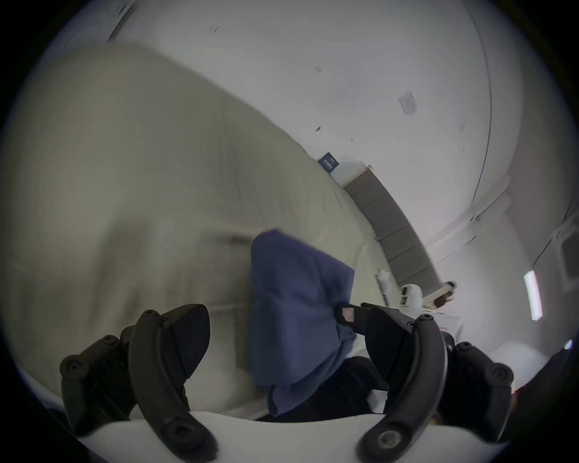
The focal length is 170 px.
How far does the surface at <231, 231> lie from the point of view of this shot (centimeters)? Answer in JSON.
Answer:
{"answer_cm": 21.8}
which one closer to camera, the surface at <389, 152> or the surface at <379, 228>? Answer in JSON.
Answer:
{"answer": "surface at <379, 228>"}
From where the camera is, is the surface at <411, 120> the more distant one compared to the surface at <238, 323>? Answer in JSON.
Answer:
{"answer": true}
